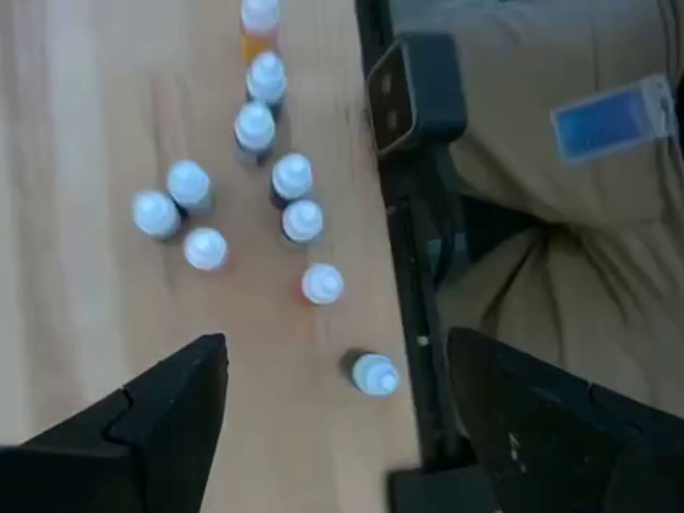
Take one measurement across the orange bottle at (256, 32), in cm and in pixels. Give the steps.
Physical span ~ 1.7 cm
Opposite edges: (241, 32), (277, 32)
Apparent span = 277 - 241 = 36 px
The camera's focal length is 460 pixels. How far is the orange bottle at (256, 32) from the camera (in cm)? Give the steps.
Depth = focal length * physical span / apparent span = 460 * 1.7 / 36 = 21.7 cm
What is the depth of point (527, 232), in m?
0.569
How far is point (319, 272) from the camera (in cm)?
20.0
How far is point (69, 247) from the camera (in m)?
0.222
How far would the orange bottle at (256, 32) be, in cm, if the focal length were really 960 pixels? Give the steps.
Depth = focal length * physical span / apparent span = 960 * 1.7 / 36 = 45.3 cm
